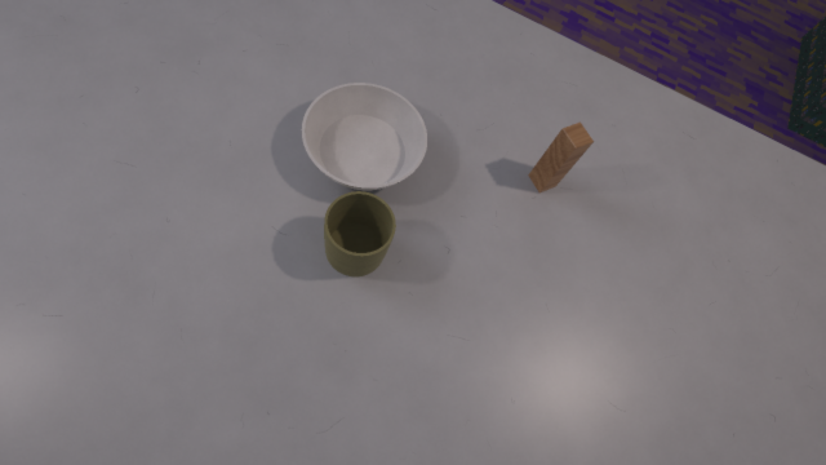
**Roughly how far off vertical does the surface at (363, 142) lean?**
90°

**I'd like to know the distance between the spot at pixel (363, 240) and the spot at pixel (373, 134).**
10.9 cm

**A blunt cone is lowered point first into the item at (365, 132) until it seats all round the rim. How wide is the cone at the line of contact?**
10.7 cm

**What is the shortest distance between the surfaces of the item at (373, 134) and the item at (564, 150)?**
10.9 cm

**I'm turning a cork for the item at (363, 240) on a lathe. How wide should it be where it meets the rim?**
5.1 cm

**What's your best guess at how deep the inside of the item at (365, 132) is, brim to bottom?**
2.8 cm

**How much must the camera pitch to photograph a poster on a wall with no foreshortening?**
63°

